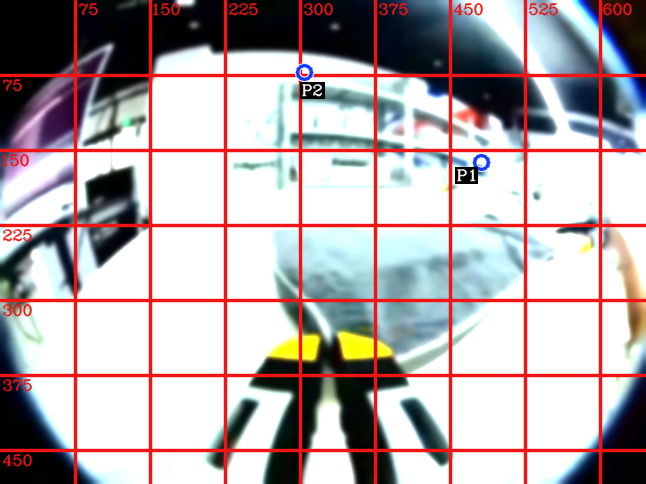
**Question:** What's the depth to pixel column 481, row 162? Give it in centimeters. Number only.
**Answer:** 312.0

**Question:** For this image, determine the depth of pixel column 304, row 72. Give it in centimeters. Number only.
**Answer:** 220.8

